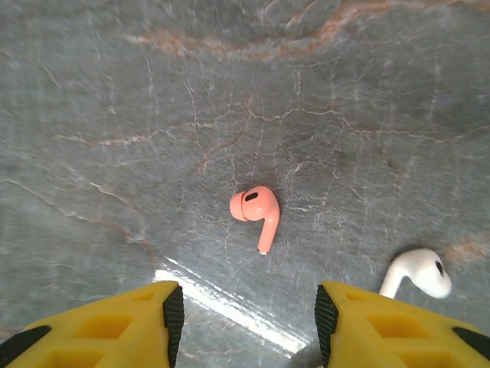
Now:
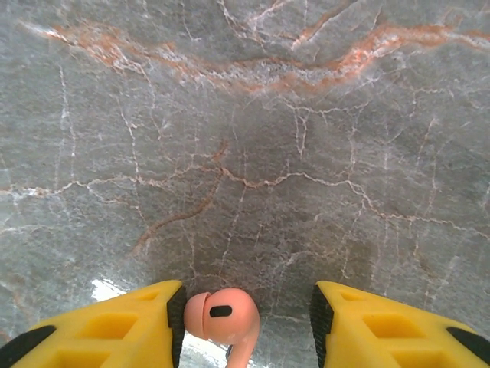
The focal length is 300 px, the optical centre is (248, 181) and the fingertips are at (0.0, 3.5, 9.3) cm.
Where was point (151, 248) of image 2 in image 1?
[207, 167]
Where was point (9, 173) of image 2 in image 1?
[121, 128]
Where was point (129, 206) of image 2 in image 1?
[192, 141]
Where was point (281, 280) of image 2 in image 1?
[292, 182]
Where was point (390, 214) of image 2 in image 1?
[363, 130]
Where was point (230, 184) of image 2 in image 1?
[254, 120]
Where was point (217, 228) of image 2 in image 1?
[247, 150]
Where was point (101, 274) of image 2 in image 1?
[177, 187]
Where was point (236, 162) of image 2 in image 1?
[257, 106]
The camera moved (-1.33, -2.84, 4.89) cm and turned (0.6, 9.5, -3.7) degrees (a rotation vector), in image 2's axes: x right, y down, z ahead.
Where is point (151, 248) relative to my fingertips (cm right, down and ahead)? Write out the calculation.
Match in image 1: (207, 167)
Lens distortion: small
With the camera's turn undone = (207, 167) rotated by (-0.6, -9.5, 3.7) degrees = (156, 165)
Parallax in y = 165 - 248 = -83 px
Pixels from centre = 165 - 181 = -16 px
Depth = (focal length · move down - pixels from centre · move ahead) / parallax = (300 · (-2.84) - (-16) · 4.89) / (-83) = (-852 - (-78.24)) / (-83) = -773.76 / (-83) = 9.3 cm
Right of the camera = (x - centre x) · depth / focal length = (151 - 248) · 9.3 / 300 = -3.0 cm
Down from the camera = (y - centre y) · depth / focal length = (248 - 181) · 9.3 / 300 = 2.1 cm
Offset = (right, down, depth) - fingertips = (-3.0, 2.1, 9.3) - (0.0, 3.5, 9.3) = (-3.0, -1.4, 0.0) cm
Between the fingers? maybe
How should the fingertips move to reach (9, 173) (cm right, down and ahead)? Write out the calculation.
Match in image 1: (121, 128)
Lens distortion: small
With the camera's turn undone = (121, 128) rotated by (-0.6, -9.5, 3.7) degrees = (62, 116)
Parallax in y = 116 - 173 = -57 px
Pixels from centre = 116 - 181 = -65 px
Depth = (focal length · move down - pixels from centre · move ahead) / parallax = (300 · (-2.84) - (-65) · 4.89) / (-57) = (-852 - (-317.85)) / (-57) = -534.15 / (-57) = 9.4 cm
Right of the camera = (x - centre x) · depth / focal length = (9 - 248) · 9.4 / 300 = -7.5 cm
Down from the camera = (y - centre y) · depth / focal length = (173 - 181) · 9.4 / 300 = -0.3 cm
Offset = (right, down, depth) - fingertips = (-7.5, -0.3, 9.4) - (0.0, 3.5, 9.3) = (-7.5, -3.8, 0.1) cm
Between the fingers? no
